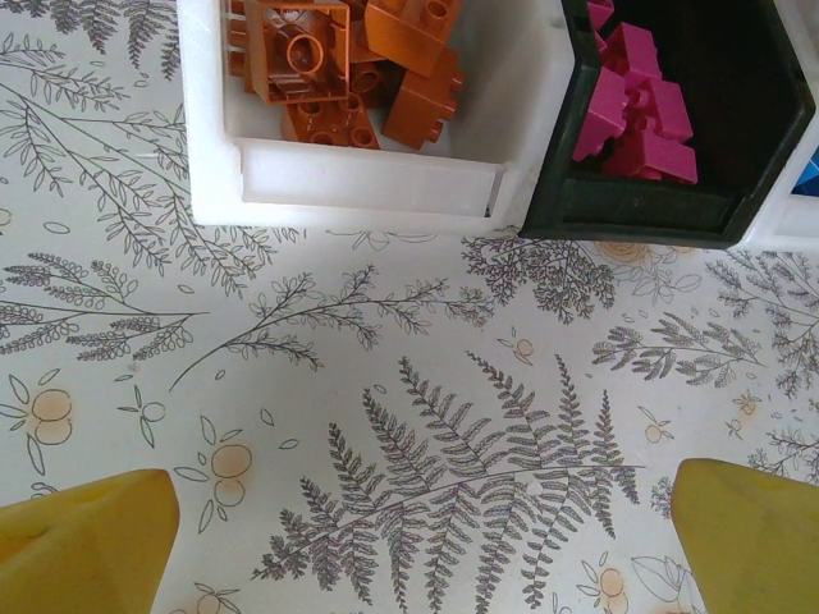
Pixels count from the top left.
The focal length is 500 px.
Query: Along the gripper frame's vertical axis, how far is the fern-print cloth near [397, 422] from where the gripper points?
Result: Down 2.0 inches.
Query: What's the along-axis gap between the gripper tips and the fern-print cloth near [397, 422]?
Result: 3.2 inches.
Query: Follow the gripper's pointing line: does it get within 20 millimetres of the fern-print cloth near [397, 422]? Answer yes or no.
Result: No.
